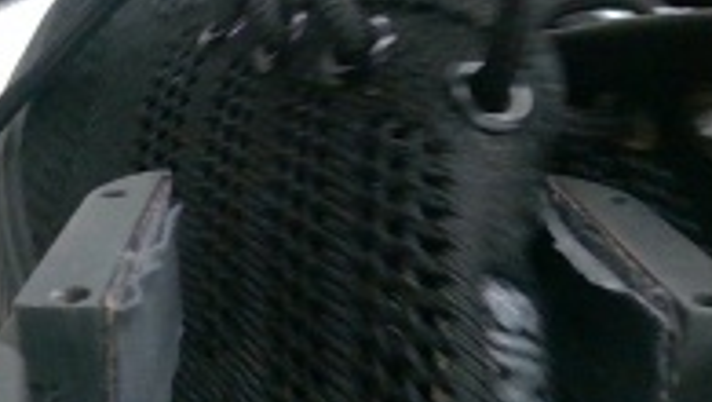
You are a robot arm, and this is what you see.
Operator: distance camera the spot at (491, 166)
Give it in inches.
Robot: 5.5
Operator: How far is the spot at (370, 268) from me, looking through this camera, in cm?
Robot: 14.6
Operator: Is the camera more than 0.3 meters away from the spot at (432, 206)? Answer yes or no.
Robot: No
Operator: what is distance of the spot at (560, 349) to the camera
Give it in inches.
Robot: 4.6
